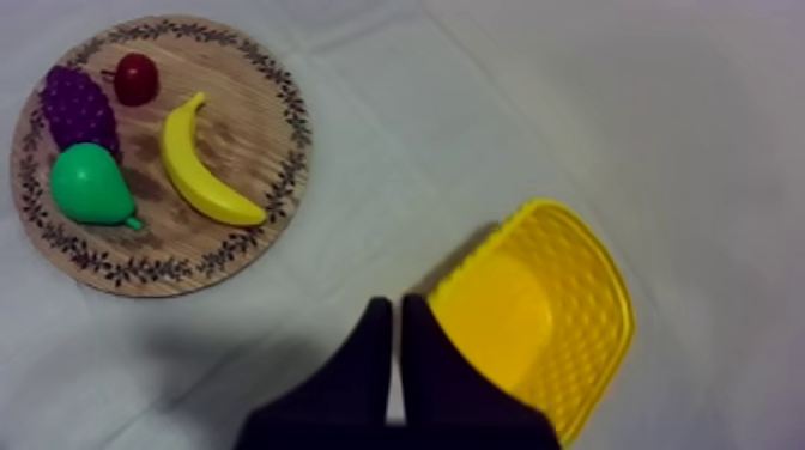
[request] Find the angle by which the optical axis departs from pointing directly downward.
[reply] About 30 degrees
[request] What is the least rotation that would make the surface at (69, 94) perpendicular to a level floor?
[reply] About 80 degrees
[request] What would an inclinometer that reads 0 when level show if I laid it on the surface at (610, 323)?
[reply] About 77 degrees
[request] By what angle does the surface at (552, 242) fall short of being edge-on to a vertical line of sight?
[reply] About 4 degrees
